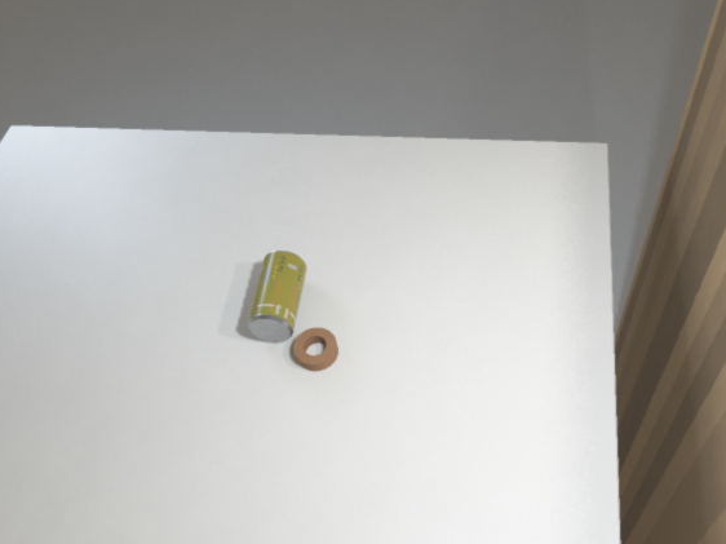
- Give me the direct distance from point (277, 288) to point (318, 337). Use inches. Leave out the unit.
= 3.5
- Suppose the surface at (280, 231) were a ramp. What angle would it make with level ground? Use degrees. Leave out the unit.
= 0
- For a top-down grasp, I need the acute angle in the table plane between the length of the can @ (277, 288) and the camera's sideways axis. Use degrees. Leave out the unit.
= 83
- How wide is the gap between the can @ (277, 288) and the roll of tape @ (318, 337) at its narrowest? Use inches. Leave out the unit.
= 0.3
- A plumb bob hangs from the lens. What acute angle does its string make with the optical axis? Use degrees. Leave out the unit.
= 39
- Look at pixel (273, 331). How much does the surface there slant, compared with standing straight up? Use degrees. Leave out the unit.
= 0
